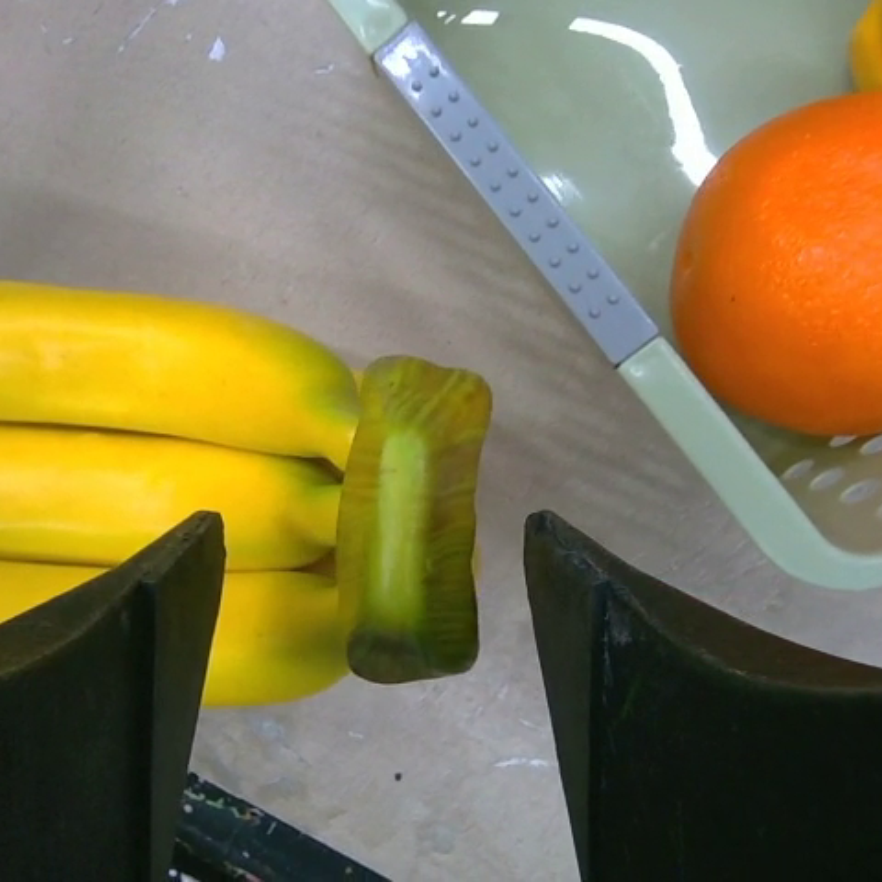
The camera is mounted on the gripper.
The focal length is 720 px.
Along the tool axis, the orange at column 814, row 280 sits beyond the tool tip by 0.038 m.
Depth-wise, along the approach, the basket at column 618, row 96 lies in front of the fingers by 0.132 m.
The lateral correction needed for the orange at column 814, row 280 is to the right.
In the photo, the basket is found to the right of the gripper.
